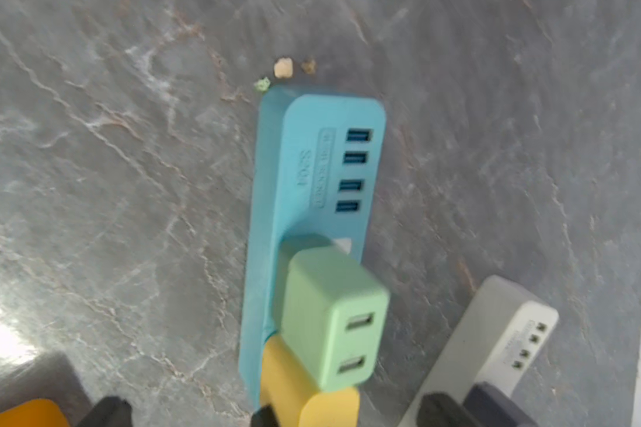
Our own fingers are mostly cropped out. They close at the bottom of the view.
Quick check: fingertips to the green adapter, along the approach axis, how far?
A. 0.6 inches B. 3.4 inches C. 1.9 inches D. 1.0 inches
D
What lateral and vertical jog brings the TCP onto the line toward the green adapter?
0.8 inches to the right, then 0.2 inches up
Still short of the yellow plug at pixel (314, 416) after the jaws advance 2 inches straight ahead?
A. Yes B. No
B
need to line the fingers up with the yellow plug at pixel (314, 416), which way, left or right?
A. right B. left
A
